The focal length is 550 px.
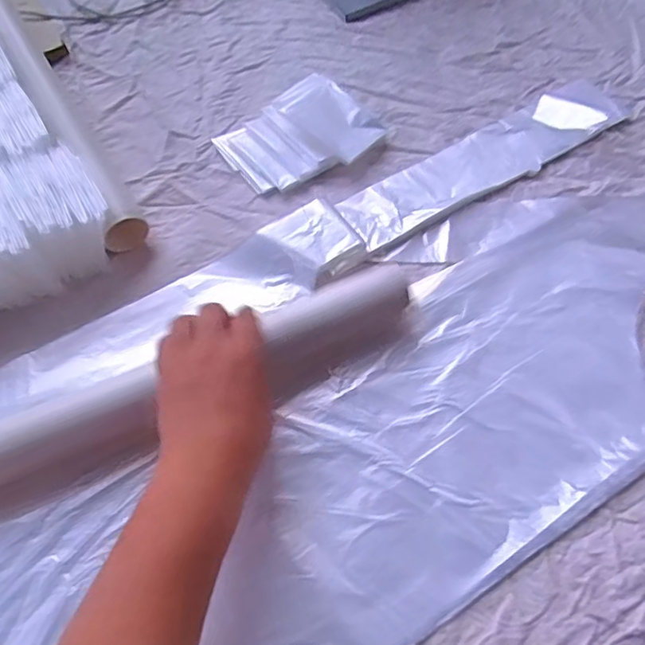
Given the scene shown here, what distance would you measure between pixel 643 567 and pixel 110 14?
0.724 meters

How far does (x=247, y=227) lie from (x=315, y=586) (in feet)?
0.951

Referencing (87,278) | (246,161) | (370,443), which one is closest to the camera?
(370,443)

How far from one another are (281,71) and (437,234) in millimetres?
263

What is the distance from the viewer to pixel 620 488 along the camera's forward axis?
0.368 meters

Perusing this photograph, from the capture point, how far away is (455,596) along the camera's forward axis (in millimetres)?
338

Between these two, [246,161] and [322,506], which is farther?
[246,161]

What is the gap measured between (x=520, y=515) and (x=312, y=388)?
0.162m

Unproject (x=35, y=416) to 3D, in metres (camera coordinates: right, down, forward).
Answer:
(-0.201, 0.066, 0.386)

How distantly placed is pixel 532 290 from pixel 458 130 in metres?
0.187

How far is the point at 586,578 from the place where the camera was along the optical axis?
34.4 centimetres

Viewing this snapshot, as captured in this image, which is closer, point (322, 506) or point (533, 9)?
point (322, 506)

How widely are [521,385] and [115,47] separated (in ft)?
1.778

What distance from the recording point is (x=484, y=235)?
1.541ft

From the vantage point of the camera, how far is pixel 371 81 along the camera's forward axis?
0.570 metres

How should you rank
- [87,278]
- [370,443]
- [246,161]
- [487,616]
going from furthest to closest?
1. [246,161]
2. [87,278]
3. [370,443]
4. [487,616]

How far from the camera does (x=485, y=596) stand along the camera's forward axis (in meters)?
0.341

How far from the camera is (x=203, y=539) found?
275mm

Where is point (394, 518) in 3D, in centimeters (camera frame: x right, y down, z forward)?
(4.7, 12.8, 36.0)

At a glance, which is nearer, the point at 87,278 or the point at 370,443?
the point at 370,443

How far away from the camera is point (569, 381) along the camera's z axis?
403mm

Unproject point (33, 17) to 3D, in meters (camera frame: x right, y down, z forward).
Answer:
(-0.319, -0.336, 0.610)

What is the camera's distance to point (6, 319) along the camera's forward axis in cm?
43.9
